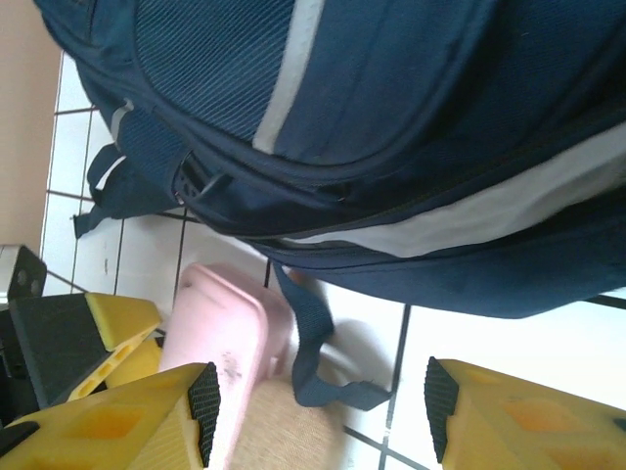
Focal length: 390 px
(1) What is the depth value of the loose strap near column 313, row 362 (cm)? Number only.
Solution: 21.0
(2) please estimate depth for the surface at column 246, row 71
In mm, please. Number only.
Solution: 141
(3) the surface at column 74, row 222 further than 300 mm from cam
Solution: Yes
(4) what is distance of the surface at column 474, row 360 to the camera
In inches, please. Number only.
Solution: 7.0
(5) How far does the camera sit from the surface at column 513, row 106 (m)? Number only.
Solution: 0.111
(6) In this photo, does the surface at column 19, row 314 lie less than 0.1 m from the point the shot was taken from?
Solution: No
